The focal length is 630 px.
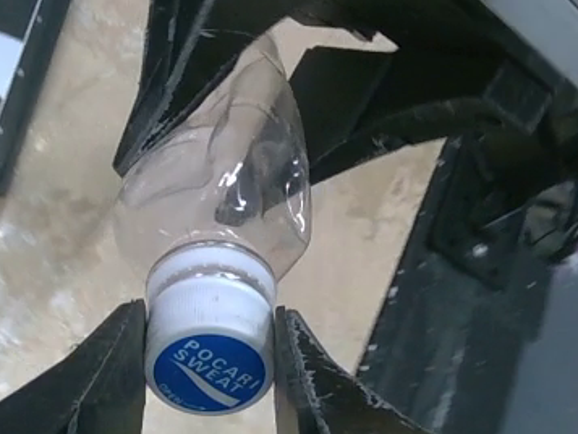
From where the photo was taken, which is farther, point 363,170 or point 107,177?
point 363,170

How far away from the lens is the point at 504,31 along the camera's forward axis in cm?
15.6

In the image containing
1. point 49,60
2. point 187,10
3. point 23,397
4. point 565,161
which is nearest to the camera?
point 23,397

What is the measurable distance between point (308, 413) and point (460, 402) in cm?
36.8

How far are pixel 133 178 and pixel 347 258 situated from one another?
257mm

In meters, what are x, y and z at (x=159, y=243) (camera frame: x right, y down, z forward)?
(-0.034, 0.007, 0.163)

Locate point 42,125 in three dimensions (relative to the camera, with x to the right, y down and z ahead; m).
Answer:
(-0.137, -0.051, 0.342)

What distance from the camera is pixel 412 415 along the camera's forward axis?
1.318 feet

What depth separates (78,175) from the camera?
0.345m

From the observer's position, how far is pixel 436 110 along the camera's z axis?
0.177 m

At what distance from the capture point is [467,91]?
166 mm

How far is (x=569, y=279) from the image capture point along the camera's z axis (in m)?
0.507

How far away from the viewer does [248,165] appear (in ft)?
0.561

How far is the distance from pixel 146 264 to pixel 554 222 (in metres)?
0.414

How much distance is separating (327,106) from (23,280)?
194mm

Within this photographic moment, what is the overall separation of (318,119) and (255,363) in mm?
102

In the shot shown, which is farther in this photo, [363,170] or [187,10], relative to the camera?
[363,170]

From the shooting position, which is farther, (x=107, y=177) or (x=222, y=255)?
(x=107, y=177)

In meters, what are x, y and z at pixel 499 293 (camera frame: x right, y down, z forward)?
(0.151, 0.055, 0.466)

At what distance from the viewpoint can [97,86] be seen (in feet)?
1.198

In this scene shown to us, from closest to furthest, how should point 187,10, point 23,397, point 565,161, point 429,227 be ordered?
point 23,397
point 187,10
point 565,161
point 429,227

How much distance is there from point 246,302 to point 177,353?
1.9 centimetres

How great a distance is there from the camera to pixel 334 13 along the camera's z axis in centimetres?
19.7
